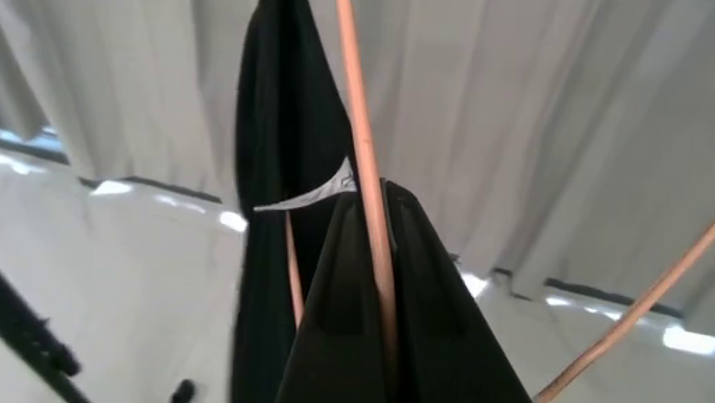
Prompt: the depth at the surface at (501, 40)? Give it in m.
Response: 0.955

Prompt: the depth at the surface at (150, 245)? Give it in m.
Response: 1.362

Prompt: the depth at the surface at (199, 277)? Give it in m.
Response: 1.302

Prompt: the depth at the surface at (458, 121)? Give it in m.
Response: 1.120

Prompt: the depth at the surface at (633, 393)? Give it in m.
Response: 1.177

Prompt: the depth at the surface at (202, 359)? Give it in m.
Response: 1.132

